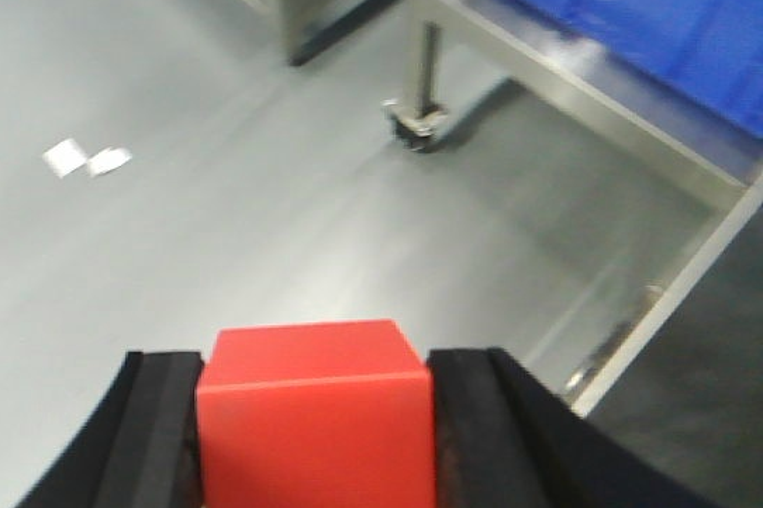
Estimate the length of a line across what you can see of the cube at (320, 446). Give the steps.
Real span ≈ 3.7 cm
Endpoints: (200, 451), (433, 443)
Apparent span = √((433 − 200)² + (451 − 443)²) = 233 px
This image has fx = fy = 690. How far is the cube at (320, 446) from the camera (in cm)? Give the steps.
Distance = focal length × real span / apparent span = 690 × 3.7 / 233 = 11.0 cm
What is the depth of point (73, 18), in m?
1.539
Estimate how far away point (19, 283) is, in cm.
122.1
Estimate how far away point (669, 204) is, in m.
1.167
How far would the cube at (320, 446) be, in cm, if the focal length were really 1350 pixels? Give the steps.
Distance = focal length × real span / apparent span = 1350 × 3.7 / 233 = 21.4 cm
